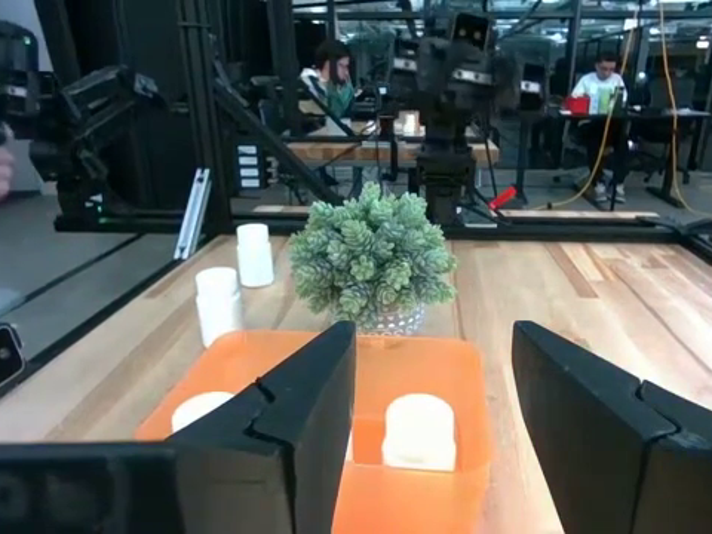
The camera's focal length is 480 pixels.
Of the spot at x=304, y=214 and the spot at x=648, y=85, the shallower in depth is the spot at x=304, y=214.
